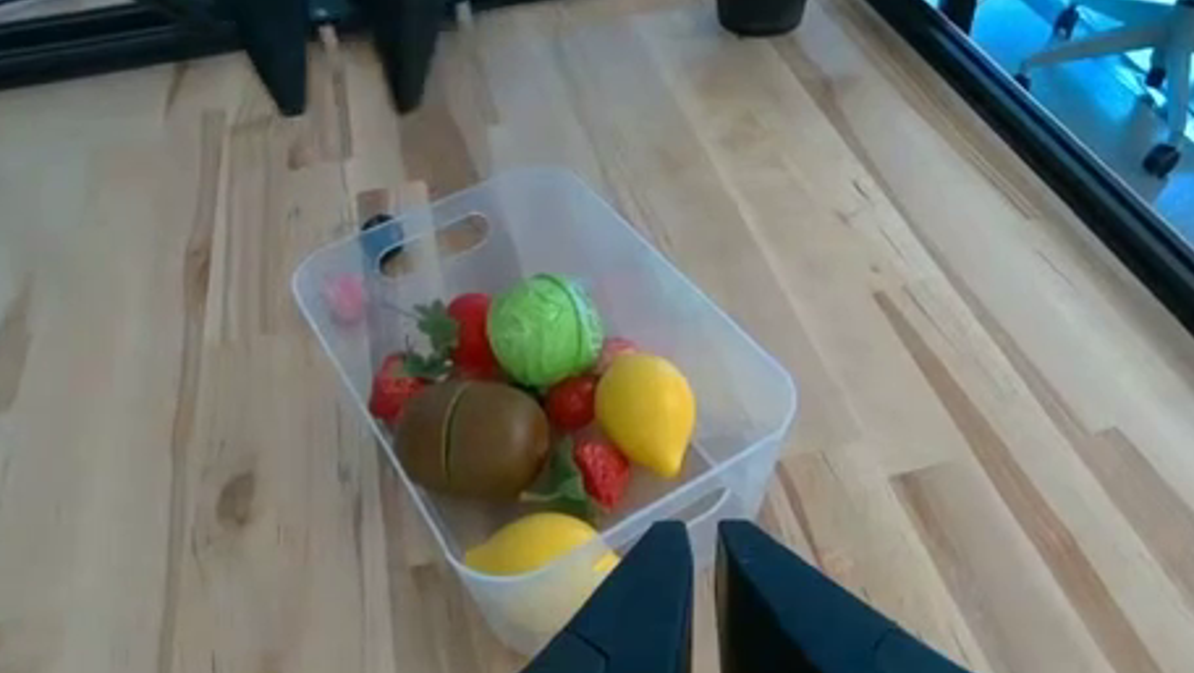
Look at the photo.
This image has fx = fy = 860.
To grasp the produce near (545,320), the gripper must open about 4.8 centimeters.
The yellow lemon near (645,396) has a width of 4.1 centimeters.
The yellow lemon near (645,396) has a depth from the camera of 32.9 centimeters.
